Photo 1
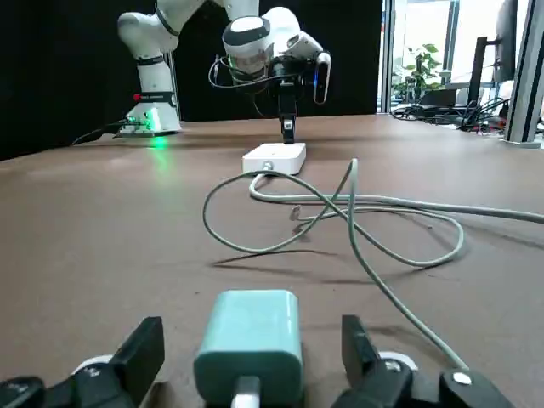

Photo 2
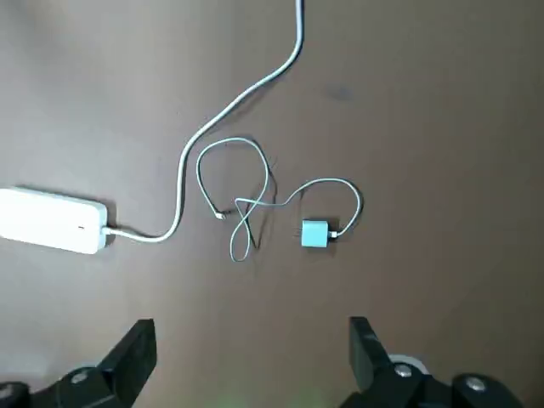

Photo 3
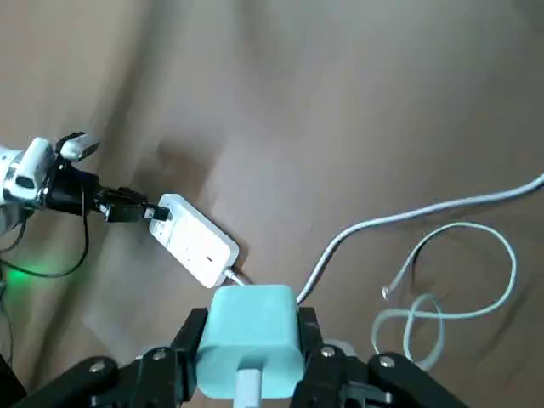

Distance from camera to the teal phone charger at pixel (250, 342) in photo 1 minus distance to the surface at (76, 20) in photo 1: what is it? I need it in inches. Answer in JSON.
{"result_in": -35.1}
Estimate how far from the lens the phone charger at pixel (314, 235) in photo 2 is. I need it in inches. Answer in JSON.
{"result_in": 21.7}
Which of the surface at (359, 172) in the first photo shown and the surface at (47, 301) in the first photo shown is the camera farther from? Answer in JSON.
{"result": "surface at (359, 172) in the first photo shown"}
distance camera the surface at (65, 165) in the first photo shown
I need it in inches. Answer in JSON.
{"result_in": 27.0}
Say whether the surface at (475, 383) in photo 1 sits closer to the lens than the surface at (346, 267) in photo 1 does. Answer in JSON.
{"result": true}
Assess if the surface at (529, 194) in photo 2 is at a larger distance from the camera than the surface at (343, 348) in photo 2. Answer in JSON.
{"result": false}
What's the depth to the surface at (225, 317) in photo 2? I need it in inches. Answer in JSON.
{"result_in": 24.5}
